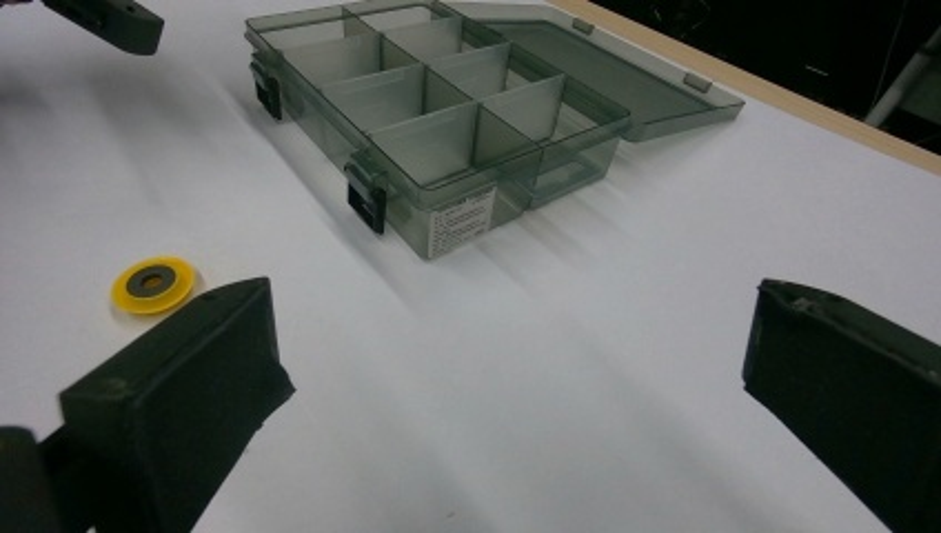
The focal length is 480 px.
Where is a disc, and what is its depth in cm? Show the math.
Location: (152, 287)
Endpoints: (114, 284), (191, 284)
Size in the image = 191 - 114 = 77 px
Real size ≈ 2.9 cm
Distance = focal length × real size / size in the image = 480 × 2.9 / 77 = 18.1 cm
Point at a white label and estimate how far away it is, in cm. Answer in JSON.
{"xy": [458, 223], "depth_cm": 21.2}
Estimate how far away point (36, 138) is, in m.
0.258
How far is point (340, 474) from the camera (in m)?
0.154
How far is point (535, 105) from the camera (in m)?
0.270
